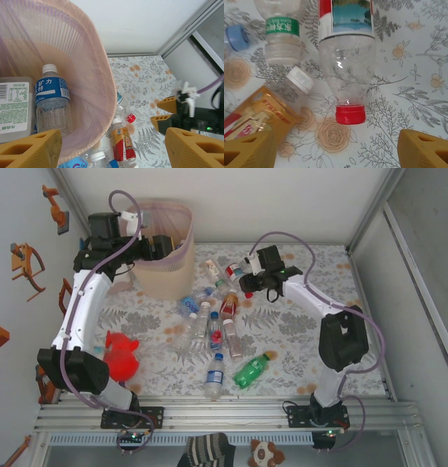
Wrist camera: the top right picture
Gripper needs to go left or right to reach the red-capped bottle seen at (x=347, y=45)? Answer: Right.
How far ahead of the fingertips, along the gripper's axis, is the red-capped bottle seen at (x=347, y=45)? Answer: About 0.113 metres.
